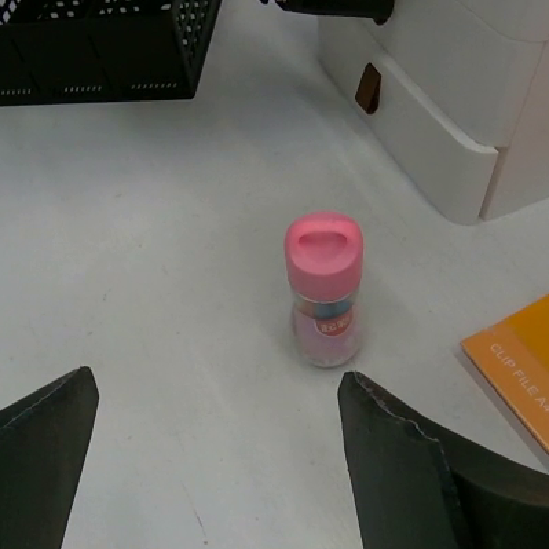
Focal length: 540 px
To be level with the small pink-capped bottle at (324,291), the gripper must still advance 11.6 centimetres.
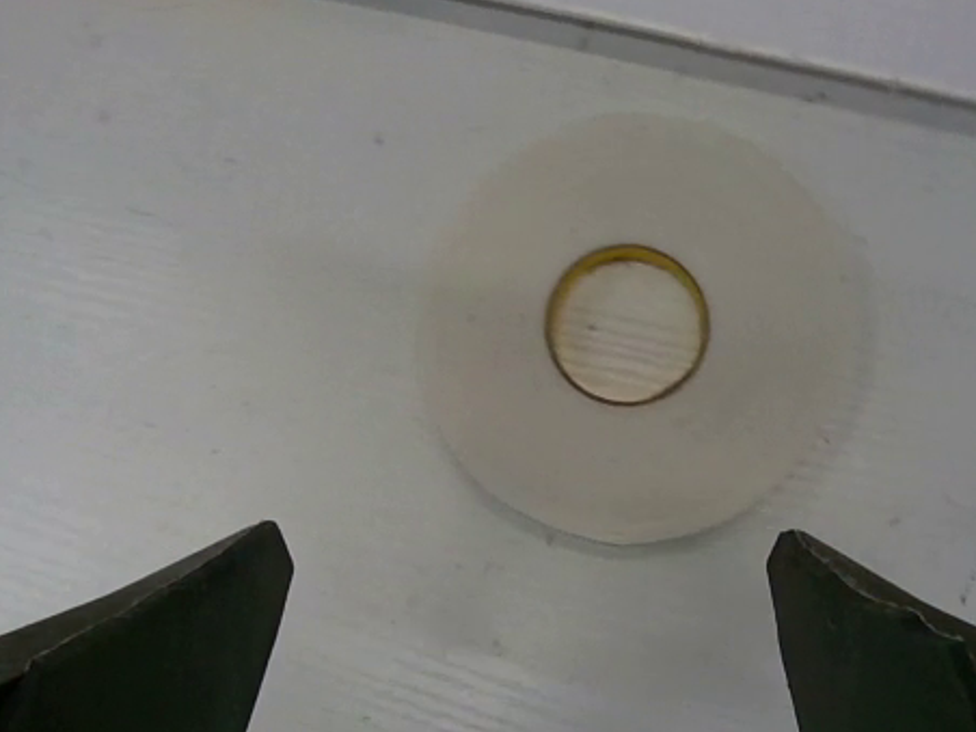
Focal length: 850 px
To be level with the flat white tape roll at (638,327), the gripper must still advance 8.5 centimetres.
